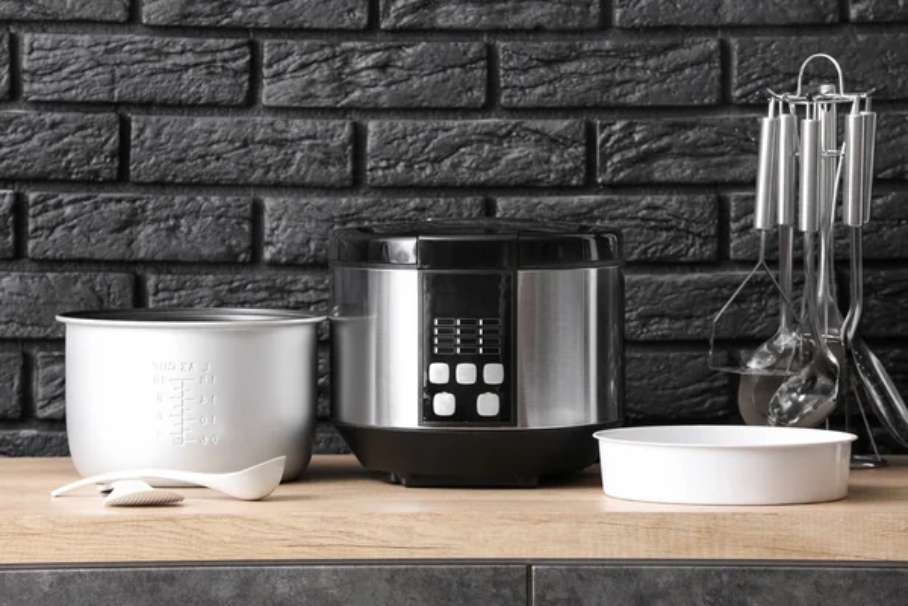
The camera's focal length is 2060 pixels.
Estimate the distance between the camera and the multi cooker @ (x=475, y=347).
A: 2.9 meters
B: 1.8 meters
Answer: B: 1.8 meters
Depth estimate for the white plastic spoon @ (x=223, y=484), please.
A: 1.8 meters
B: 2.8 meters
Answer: A: 1.8 meters
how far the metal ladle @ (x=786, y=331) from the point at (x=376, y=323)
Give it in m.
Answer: 0.4 meters.
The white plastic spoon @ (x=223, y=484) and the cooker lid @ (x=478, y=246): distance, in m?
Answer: 0.3 meters.
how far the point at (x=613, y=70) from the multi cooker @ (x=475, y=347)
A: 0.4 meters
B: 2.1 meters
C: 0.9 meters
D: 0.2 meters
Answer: A: 0.4 meters
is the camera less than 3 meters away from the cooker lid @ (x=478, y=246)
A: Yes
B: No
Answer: A: Yes
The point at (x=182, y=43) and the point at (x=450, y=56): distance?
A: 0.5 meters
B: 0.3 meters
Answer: B: 0.3 meters
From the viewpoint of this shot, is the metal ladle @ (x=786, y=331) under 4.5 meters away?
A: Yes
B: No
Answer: A: Yes
